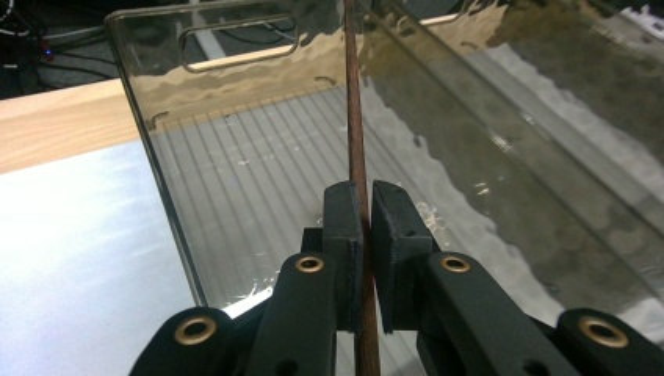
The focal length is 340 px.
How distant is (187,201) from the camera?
207 mm

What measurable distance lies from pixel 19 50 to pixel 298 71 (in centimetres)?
120.8

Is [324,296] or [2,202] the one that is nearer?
[324,296]

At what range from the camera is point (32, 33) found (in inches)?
41.37

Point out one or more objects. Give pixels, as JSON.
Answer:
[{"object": "brown chopstick", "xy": [356, 148]}]

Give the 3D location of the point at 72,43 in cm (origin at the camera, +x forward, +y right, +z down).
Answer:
(117.3, -90.3, -50.6)

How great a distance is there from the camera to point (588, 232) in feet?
0.472

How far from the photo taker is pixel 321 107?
0.888 ft

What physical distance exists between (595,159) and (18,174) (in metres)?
0.419

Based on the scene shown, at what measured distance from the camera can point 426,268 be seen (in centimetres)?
7.0

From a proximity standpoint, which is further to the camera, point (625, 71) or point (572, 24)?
point (572, 24)

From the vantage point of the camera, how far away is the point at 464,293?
0.203 feet

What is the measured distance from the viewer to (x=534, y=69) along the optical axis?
1.092 feet

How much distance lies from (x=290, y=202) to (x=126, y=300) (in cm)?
10.2

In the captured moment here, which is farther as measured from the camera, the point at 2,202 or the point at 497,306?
the point at 2,202

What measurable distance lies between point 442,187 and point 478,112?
5.1 cm

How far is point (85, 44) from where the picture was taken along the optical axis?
1.198 meters

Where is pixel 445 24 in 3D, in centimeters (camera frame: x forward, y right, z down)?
(32.6, 10.9, -15.8)
